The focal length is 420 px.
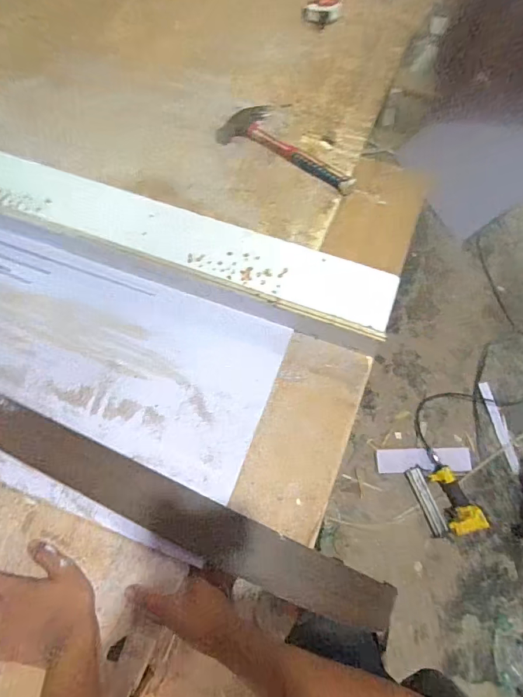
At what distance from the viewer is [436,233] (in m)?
1.669

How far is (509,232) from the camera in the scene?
166.1 cm

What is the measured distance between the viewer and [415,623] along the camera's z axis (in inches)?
46.17

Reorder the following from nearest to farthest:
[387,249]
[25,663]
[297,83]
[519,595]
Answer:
[25,663]
[387,249]
[297,83]
[519,595]

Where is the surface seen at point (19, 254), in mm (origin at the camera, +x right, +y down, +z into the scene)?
(-395, -154, 685)

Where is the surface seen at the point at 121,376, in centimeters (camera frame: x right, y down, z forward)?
(-20.3, 4.1, 61.0)

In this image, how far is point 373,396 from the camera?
4.614 ft

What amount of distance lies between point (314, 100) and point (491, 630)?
1.428m

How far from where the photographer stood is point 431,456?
1.327 meters

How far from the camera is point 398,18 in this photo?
3.093ft

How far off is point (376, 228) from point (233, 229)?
0.816 feet

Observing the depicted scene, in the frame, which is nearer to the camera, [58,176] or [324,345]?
[324,345]

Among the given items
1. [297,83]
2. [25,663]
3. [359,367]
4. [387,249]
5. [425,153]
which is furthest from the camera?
[425,153]

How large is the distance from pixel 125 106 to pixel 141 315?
19.18 inches

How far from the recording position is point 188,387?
0.608 meters

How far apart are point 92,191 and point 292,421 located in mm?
519

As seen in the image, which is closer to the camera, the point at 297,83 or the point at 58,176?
the point at 58,176

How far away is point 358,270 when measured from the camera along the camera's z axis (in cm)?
67.2

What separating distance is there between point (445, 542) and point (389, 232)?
0.980 meters

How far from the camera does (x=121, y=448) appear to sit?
565 mm

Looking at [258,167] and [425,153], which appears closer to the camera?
[258,167]

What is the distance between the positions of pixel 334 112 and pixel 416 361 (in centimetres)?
91.0

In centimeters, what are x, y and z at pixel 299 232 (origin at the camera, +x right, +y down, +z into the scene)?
(6.5, -19.9, 71.9)
